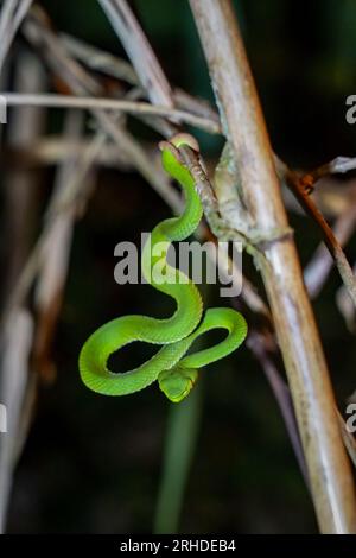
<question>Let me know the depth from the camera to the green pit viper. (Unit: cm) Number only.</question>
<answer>59.8</answer>
